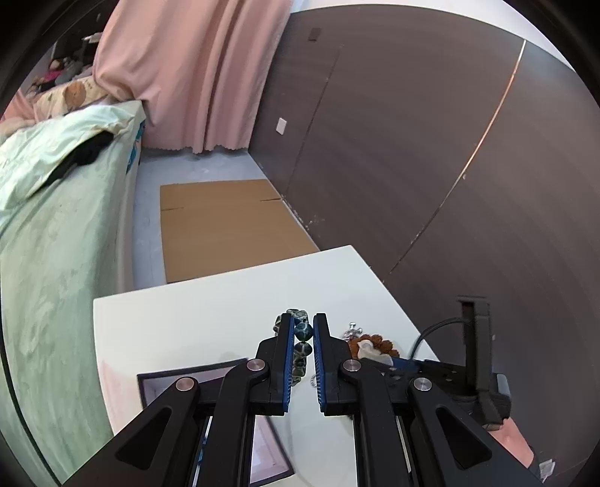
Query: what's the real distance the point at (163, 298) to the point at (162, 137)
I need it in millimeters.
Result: 1438 millimeters.
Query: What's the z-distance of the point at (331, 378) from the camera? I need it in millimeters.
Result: 75 millimeters.
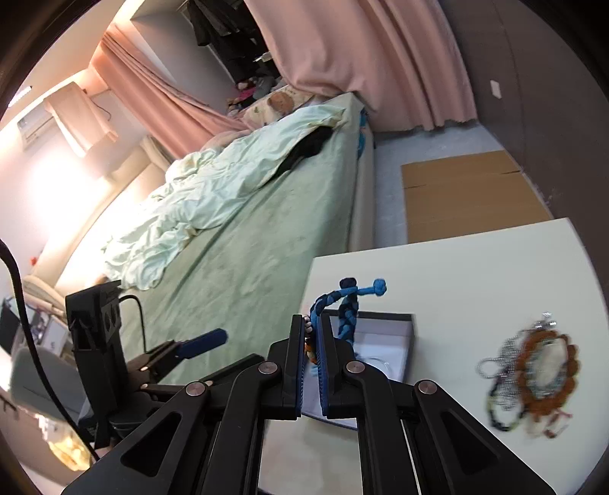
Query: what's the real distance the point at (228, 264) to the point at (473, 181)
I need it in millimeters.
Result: 1110 millimeters.
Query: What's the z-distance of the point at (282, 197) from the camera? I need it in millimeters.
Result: 618 millimeters.
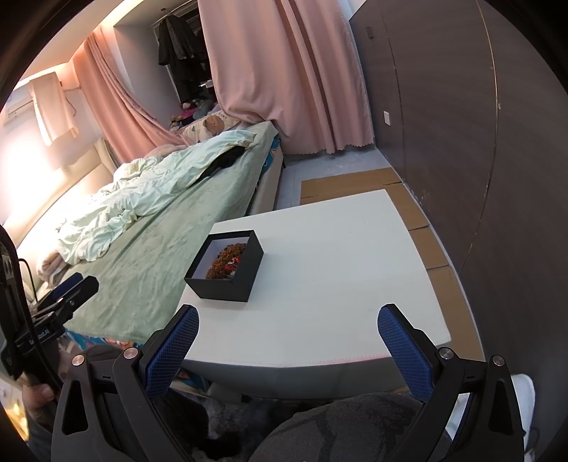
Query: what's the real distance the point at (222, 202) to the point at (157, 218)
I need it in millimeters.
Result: 309 millimeters.
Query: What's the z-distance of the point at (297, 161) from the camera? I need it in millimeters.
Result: 1862 millimeters.
